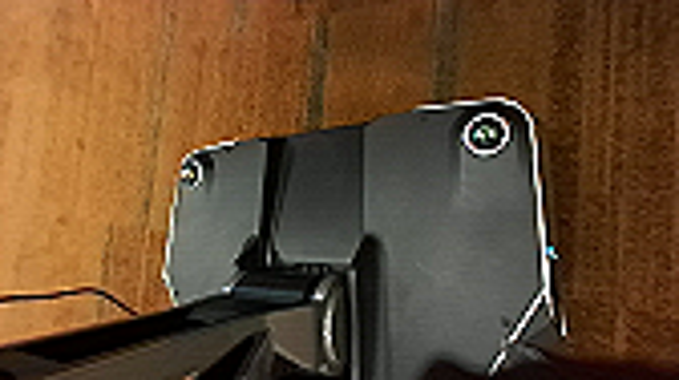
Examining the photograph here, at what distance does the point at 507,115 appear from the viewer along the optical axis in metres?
0.45

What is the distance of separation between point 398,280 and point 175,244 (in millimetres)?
446

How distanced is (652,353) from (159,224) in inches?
47.94

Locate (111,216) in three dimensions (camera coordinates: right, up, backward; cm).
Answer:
(-79.3, -9.2, -127.2)

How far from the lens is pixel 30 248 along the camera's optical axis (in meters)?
1.54

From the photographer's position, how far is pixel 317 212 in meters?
0.59

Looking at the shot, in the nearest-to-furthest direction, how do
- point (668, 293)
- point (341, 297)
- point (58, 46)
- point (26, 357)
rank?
point (26, 357) → point (341, 297) → point (668, 293) → point (58, 46)

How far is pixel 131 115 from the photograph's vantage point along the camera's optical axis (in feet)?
4.18

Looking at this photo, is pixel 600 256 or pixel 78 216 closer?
pixel 600 256

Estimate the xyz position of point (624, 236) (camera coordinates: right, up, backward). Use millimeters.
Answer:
(489, -80, -624)

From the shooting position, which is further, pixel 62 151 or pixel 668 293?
pixel 62 151

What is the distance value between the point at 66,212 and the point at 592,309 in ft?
5.59

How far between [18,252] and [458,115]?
6.378 feet

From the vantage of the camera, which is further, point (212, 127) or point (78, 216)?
point (78, 216)

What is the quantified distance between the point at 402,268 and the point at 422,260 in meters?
0.03

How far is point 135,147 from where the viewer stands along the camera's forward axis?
48.92 inches

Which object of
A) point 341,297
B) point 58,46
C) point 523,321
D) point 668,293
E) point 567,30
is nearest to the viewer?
point 523,321

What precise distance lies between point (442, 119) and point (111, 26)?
1.47 meters

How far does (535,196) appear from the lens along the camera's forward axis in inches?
16.74

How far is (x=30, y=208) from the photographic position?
1582 millimetres

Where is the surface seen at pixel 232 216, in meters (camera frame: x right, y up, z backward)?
(-0.186, -0.046, -0.639)

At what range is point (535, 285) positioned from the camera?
0.41m

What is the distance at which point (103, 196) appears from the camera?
131.1 centimetres
